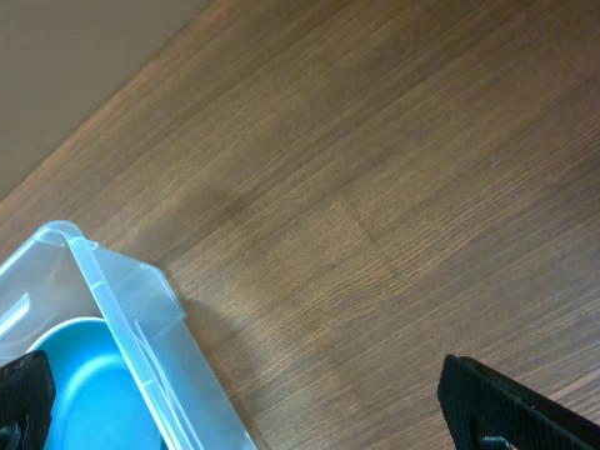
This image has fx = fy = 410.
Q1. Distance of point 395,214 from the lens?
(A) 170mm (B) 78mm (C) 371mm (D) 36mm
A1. C

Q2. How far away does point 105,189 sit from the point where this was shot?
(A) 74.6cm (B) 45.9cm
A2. B

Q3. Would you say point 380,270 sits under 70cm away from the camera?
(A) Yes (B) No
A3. A

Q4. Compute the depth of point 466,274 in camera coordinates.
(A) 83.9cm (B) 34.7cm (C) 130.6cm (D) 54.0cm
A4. B

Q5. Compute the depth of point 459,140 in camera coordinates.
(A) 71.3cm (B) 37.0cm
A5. B

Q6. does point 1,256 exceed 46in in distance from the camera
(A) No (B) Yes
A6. A

